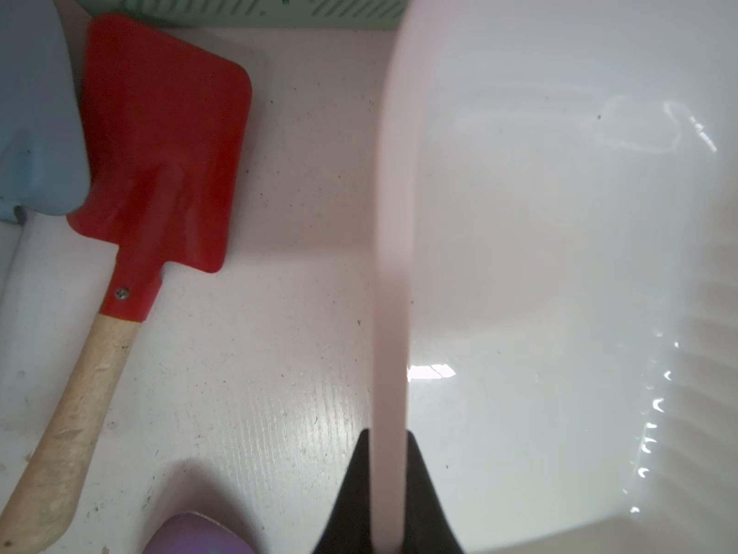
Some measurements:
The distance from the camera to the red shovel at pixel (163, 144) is 14.9 centimeters.
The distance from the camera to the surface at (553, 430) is 15.4 centimeters.
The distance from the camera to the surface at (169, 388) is 16.8 centimeters.
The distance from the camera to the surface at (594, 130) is 12.0 centimeters.
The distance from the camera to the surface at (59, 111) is 13.4 centimeters.
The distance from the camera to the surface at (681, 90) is 11.0 centimeters.
